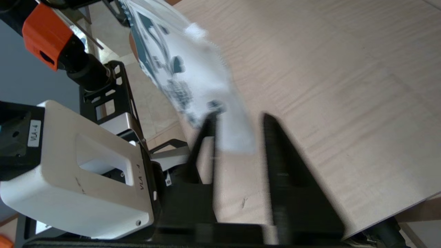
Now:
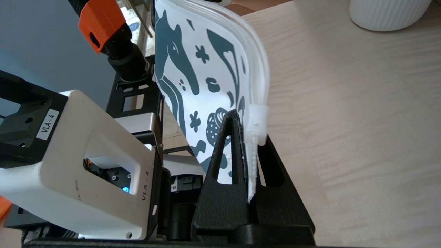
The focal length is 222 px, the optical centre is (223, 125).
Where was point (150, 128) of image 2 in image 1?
[129, 126]
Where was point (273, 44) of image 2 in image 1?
[216, 17]
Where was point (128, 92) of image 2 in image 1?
[96, 101]
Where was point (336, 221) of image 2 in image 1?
[295, 134]
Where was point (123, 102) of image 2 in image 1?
[95, 112]
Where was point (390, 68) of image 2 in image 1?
[312, 11]
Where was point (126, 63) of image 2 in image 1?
[86, 74]
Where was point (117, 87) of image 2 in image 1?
[84, 99]
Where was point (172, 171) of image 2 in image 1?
[162, 164]
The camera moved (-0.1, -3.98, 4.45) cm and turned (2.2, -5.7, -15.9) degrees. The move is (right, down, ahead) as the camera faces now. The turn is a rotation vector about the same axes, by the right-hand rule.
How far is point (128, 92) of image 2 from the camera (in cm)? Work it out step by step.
Same point in image 1: (96, 101)
Lens distortion: small
With the camera's turn undone = (96, 101) rotated by (-2.2, 5.7, 15.9) degrees = (134, 81)
Shift in y = 81 - 92 = -11 px
Pixels from centre = 81 - 125 = -44 px
Depth = (focal length * move down - pixels from centre * move ahead) / shift = (222 * (-3.98) - (-44) * 4.45) / (-11) = (-883.56 - (-195.8)) / (-11) = -687.76 / (-11) = 62.5 cm
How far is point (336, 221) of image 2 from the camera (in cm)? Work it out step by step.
Same point in image 1: (295, 134)
Lens distortion: small
With the camera's turn undone = (295, 134) rotated by (-2.2, 5.7, 15.9) degrees = (314, 166)
Shift in y = 166 - 221 = -55 px
Pixels from centre = 166 - 125 = 41 px
Depth = (focal length * move down - pixels from centre * move ahead) / shift = (222 * (-3.98) - 41 * 4.45) / (-55) = (-883.56 - 182.45) / (-55) = -1066.01 / (-55) = 19.4 cm
